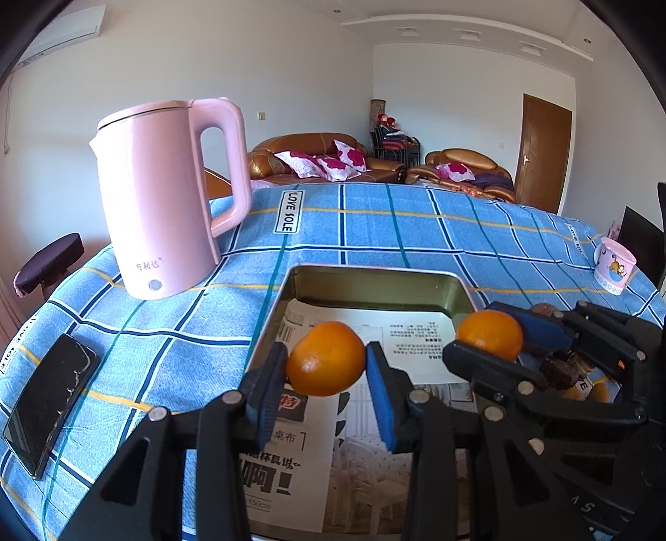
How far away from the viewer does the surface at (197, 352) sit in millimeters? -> 185
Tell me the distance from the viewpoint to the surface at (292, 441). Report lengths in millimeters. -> 130
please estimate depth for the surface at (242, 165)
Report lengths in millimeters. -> 255
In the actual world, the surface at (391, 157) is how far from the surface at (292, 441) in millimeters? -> 4023
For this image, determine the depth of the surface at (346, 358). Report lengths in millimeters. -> 105
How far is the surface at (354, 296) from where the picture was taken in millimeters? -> 231
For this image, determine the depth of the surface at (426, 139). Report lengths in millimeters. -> 3434
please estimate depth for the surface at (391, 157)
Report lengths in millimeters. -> 3446
